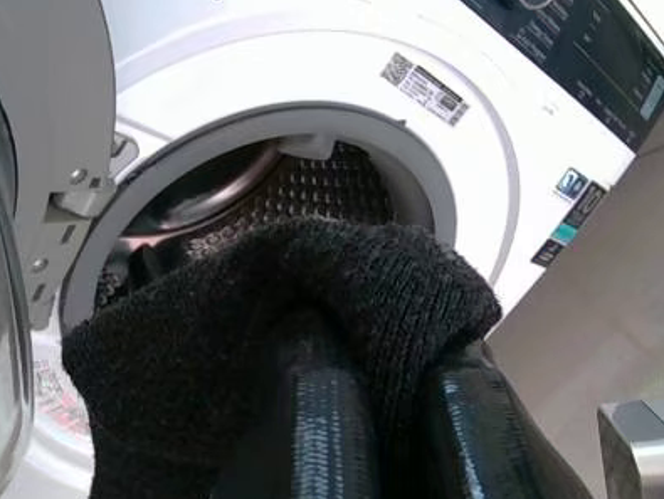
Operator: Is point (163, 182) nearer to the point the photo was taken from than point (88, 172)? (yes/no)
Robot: No.
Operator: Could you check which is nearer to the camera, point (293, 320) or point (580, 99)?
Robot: point (293, 320)
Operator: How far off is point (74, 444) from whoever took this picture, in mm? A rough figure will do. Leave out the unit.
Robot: 562
